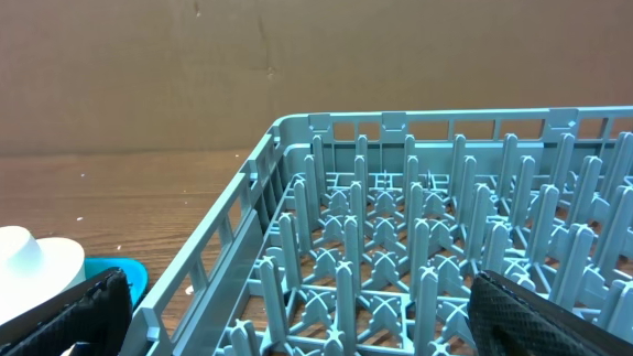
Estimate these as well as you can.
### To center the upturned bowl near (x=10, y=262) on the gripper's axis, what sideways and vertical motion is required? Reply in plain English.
The gripper should go 23.4 cm to the left and 12.5 cm down.

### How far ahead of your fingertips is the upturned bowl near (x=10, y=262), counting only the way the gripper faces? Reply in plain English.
Looks like 15.1 cm.

